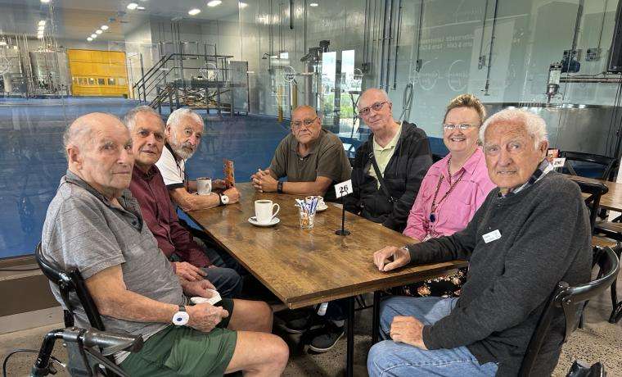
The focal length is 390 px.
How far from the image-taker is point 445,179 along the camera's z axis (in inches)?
78.1

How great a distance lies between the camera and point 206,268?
2.01 m

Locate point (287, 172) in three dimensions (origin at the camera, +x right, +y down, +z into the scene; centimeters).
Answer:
(-18, -12, 299)

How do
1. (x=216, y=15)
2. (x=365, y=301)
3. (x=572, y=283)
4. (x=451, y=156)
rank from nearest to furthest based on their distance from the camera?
(x=572, y=283) → (x=451, y=156) → (x=365, y=301) → (x=216, y=15)

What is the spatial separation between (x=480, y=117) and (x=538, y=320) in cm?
113

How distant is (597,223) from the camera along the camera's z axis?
3.12 metres

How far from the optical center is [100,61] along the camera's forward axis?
123 inches

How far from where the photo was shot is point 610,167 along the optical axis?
3570mm

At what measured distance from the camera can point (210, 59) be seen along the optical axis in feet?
12.5

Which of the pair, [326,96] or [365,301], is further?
[326,96]

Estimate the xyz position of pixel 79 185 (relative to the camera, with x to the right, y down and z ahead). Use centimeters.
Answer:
(-72, -1, 120)

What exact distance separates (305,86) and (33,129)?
10.6 feet

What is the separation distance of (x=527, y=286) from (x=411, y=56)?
17.1 feet

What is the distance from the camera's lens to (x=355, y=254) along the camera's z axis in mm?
1565

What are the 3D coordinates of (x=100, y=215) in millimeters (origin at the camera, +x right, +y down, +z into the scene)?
(-640, 81, 1180)

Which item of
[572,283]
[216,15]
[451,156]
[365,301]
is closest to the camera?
[572,283]

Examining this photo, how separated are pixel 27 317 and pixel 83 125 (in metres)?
2.04

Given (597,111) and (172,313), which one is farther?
(597,111)

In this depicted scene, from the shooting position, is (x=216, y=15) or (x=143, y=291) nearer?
(x=143, y=291)

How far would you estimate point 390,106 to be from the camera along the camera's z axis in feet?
8.24

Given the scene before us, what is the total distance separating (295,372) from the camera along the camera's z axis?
2.08 meters

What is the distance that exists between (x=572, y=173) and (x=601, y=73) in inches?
61.0

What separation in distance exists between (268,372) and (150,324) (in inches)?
17.9
